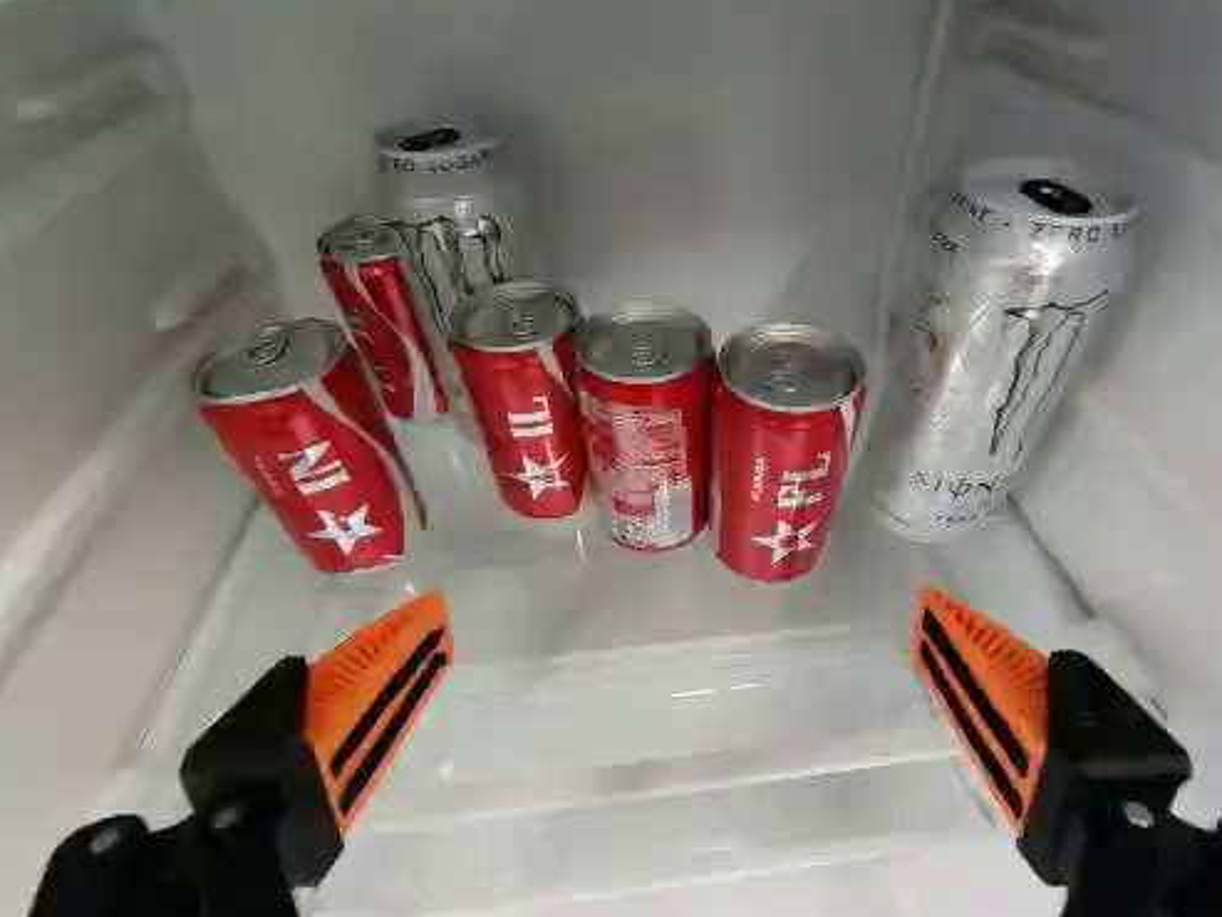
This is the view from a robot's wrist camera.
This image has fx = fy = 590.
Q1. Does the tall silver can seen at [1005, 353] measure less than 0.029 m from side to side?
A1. nope

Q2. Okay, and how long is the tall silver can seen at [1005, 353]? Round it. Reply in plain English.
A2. The estimated length of the tall silver can seen at [1005, 353] is 0.15 m.

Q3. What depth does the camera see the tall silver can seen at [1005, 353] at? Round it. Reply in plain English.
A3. The range from the camera to the tall silver can seen at [1005, 353] is 0.21 m.

